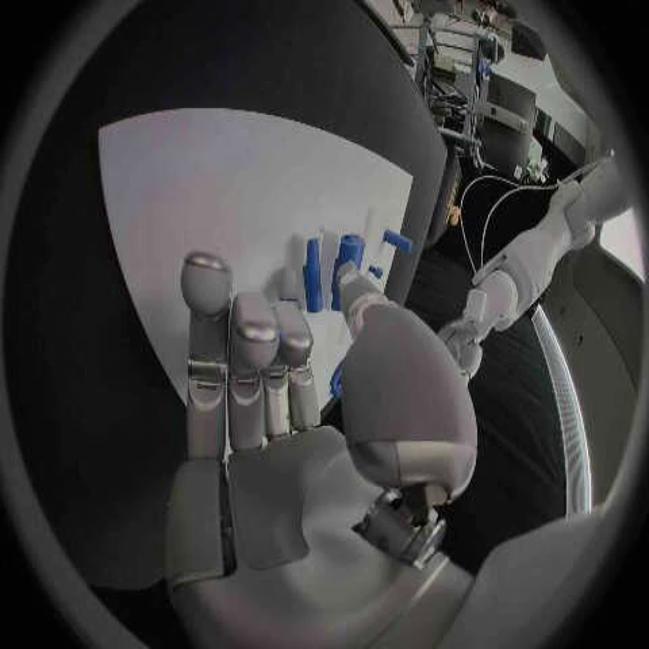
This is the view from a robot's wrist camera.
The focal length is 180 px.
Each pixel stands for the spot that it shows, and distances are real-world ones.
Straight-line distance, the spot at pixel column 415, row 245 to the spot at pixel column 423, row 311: 109.9 cm.
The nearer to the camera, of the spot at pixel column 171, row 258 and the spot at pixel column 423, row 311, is the spot at pixel column 171, row 258.
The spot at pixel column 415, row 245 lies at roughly 49.1 cm from the camera.
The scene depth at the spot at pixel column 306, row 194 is 12.3 cm.
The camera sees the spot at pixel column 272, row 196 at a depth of 10.4 cm.
